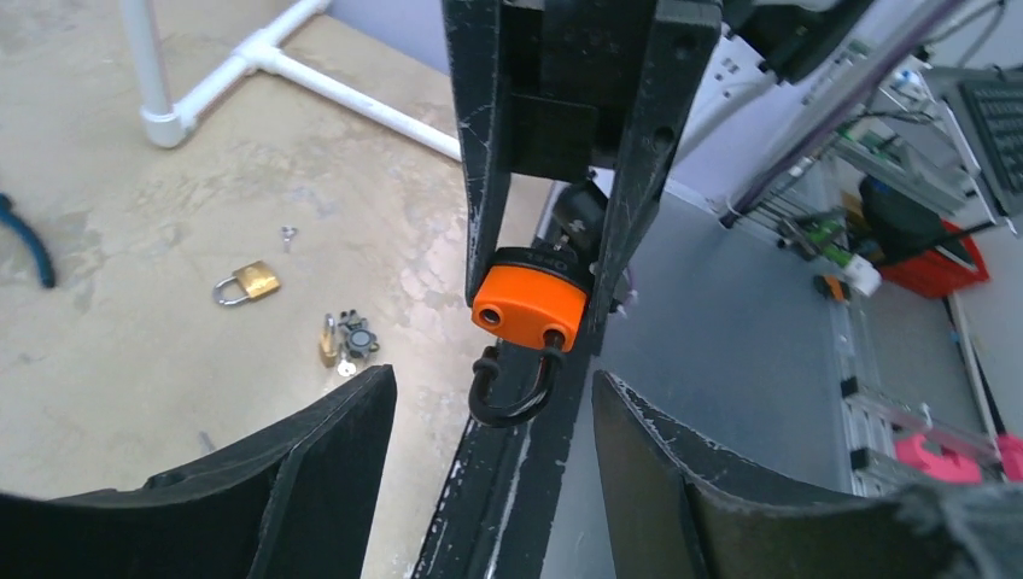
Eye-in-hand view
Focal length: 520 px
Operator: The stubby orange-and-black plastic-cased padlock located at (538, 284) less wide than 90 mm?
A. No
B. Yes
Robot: B. Yes
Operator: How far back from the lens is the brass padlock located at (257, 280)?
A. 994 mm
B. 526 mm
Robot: B. 526 mm
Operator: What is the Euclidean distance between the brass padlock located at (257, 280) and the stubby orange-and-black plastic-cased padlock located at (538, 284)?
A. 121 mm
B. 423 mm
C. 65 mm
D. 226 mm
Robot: B. 423 mm
